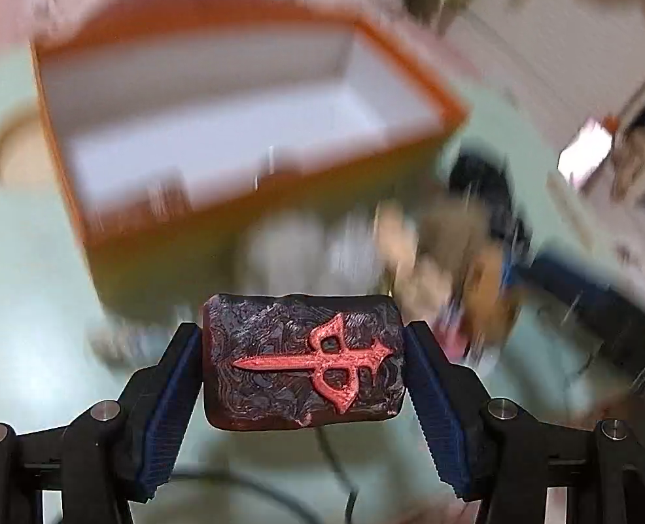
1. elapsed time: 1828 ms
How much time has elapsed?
The elapsed time is 1828 ms.
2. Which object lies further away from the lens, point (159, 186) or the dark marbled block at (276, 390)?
point (159, 186)
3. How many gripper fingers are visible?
Two fingers
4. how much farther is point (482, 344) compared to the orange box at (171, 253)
5.7 centimeters
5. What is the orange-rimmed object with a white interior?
Box
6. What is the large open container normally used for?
Storage
